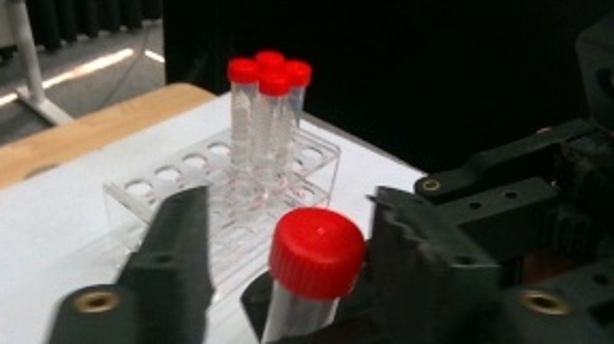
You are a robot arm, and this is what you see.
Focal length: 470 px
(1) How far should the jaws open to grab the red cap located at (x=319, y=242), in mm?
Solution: 21mm
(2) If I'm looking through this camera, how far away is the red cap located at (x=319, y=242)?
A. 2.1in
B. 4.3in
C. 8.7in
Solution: B. 4.3in
